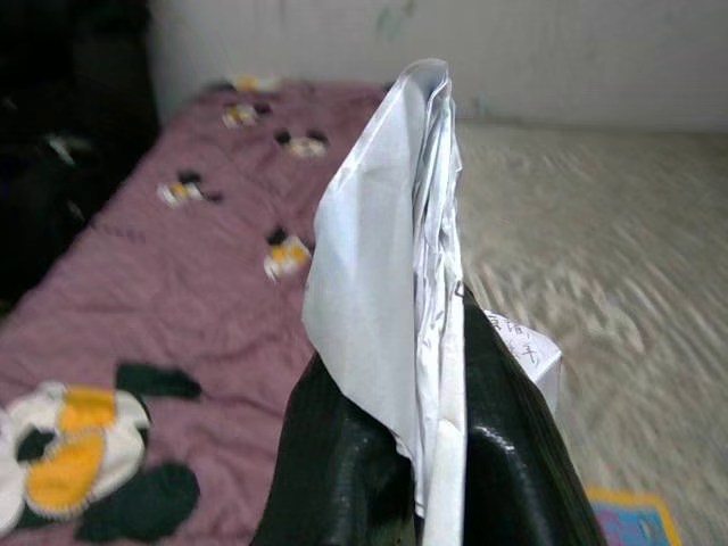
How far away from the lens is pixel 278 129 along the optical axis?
1122 millimetres

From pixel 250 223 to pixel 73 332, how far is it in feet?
1.06

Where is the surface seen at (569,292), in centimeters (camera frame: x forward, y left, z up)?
(72.3, -32.7, -3.8)

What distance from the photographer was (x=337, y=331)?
0.06 metres

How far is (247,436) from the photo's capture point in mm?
456

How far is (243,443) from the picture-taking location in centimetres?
44.9

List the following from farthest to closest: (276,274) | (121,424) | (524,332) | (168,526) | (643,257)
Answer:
1. (643,257)
2. (276,274)
3. (121,424)
4. (168,526)
5. (524,332)

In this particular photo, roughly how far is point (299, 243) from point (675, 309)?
0.59 meters

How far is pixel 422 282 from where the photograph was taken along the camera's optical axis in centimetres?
7.1

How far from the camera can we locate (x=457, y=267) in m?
0.07

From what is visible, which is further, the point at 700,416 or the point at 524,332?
the point at 700,416

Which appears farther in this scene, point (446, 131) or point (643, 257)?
point (643, 257)

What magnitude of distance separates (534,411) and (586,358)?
2.029 feet

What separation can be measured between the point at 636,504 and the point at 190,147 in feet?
3.31

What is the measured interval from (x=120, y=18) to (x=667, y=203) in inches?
48.62

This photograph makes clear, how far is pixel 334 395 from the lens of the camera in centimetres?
6.2

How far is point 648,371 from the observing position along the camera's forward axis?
1.955 feet

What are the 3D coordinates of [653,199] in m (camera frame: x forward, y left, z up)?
(1.021, -0.650, 0.154)

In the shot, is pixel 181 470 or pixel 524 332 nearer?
pixel 524 332

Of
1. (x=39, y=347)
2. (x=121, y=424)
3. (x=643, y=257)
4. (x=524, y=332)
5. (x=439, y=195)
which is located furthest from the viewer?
(x=643, y=257)

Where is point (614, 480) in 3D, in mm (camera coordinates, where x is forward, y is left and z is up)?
(470, -259, -216)

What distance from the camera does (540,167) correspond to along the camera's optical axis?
3.718 feet

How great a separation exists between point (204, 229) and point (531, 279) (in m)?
0.56
